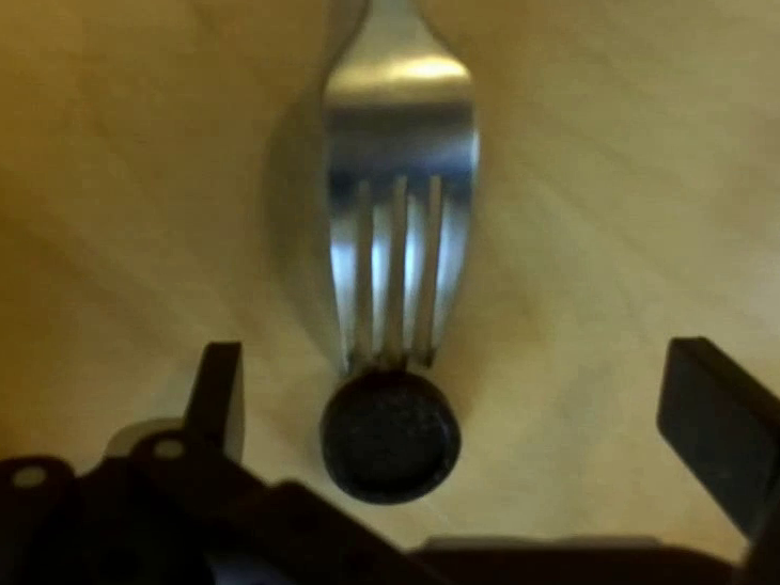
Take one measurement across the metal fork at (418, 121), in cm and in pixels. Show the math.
Real span ≈ 2.5 cm
Opposite edges: (325, 127), (474, 119)
Span in the image = √((474 − 325)² + (127 − 119)²) = 149 px
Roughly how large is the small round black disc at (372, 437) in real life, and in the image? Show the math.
Real span ≈ 3.0 cm
Opposite edges: (322, 437), (459, 437)
Span in the image = 459 − 322 = 137 px
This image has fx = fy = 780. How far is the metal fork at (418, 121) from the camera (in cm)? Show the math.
Distance from the camera = focal length × real span ÷ span in the image = 780 × 2.5 ÷ 149 = 13.1 cm
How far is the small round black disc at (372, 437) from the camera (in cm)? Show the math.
Distance from the camera = focal length × real span ÷ span in the image = 780 × 3.0 ÷ 137 = 17.1 cm
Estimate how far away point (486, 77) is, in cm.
14.5
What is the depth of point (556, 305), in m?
0.17
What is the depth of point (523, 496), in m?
0.18
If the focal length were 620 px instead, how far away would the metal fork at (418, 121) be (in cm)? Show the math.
Distance from the camera = focal length × real span ÷ span in the image = 620 × 2.5 ÷ 149 = 10.4 cm
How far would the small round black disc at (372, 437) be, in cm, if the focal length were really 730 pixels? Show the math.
Distance from the camera = focal length × real span ÷ span in the image = 730 × 3.0 ÷ 137 = 16.0 cm
